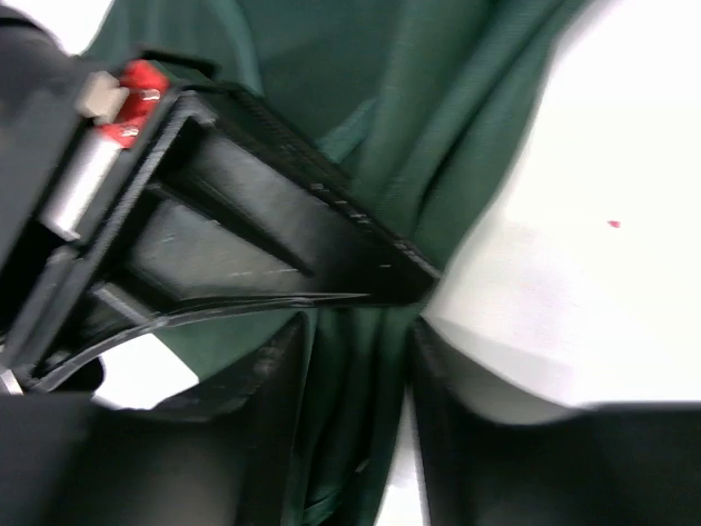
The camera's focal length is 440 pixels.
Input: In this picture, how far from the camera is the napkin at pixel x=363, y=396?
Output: ~145 mm
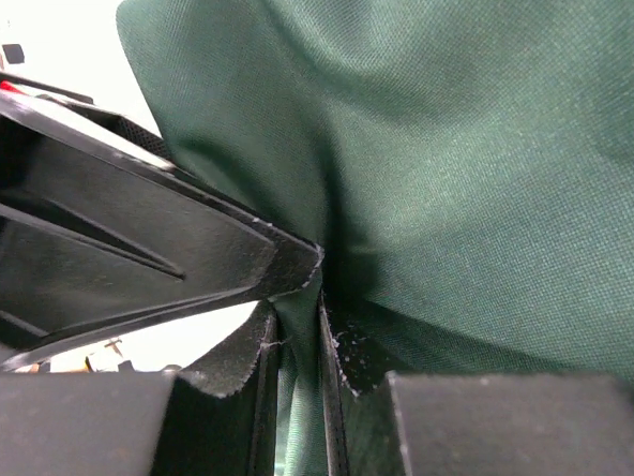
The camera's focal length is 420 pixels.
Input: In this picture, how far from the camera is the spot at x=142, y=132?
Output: ~127 mm
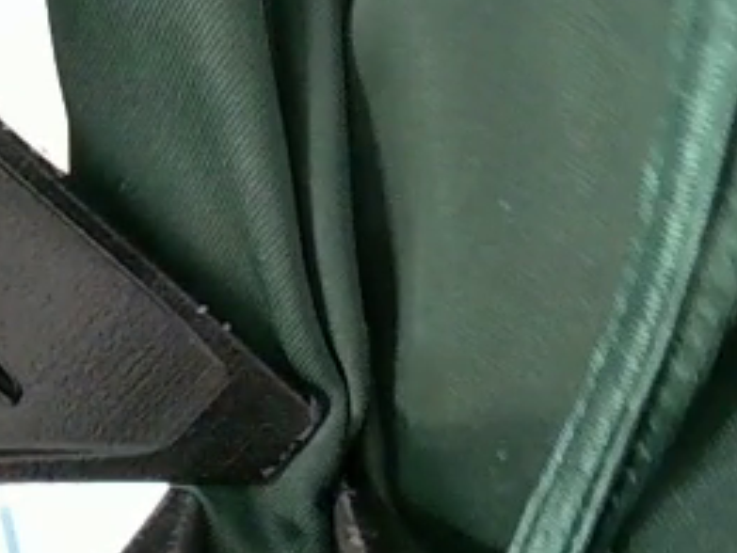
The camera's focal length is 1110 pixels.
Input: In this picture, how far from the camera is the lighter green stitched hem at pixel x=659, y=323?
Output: ~97 mm
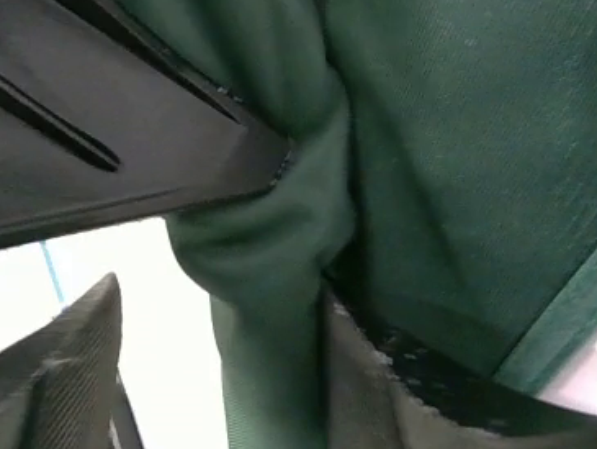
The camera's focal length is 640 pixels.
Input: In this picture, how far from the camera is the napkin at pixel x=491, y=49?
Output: ~103 mm
